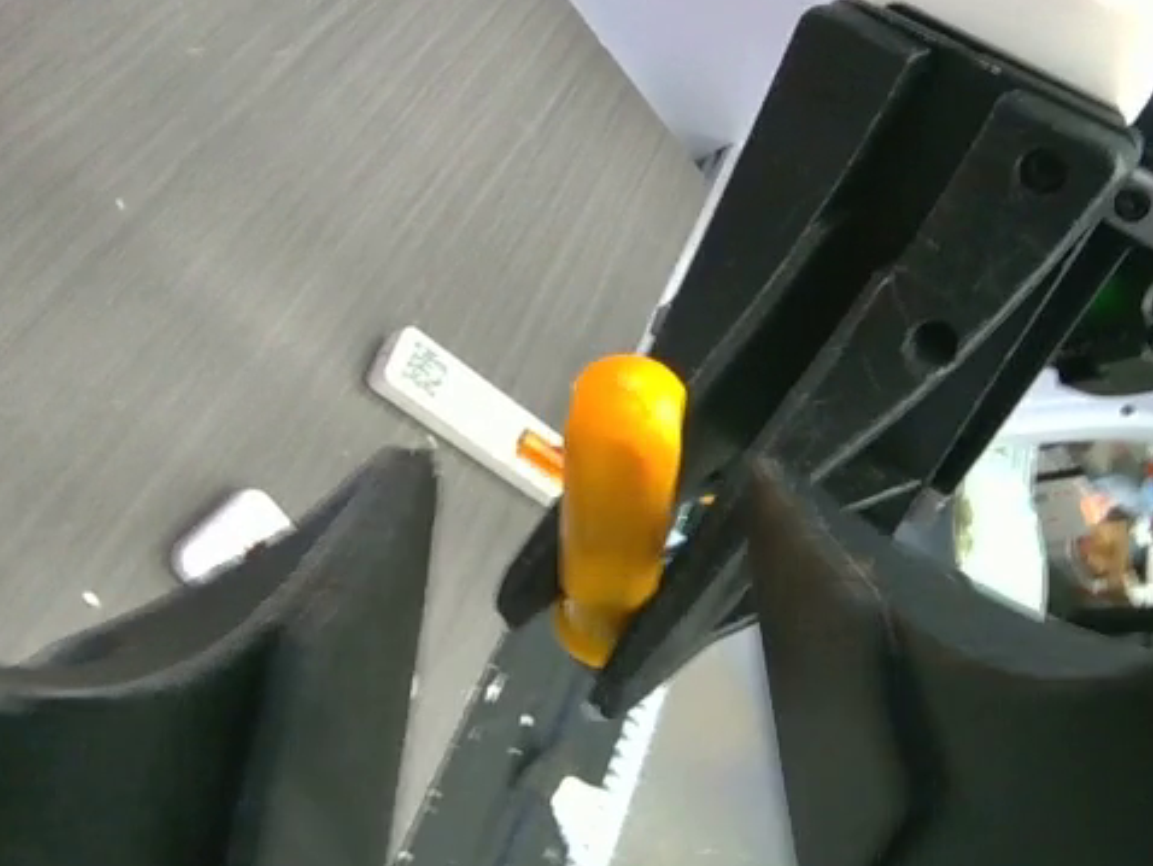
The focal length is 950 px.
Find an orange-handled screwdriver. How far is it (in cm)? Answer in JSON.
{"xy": [618, 478], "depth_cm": 12.6}
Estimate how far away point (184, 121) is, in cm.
45.7
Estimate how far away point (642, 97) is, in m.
0.74
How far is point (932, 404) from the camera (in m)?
0.18
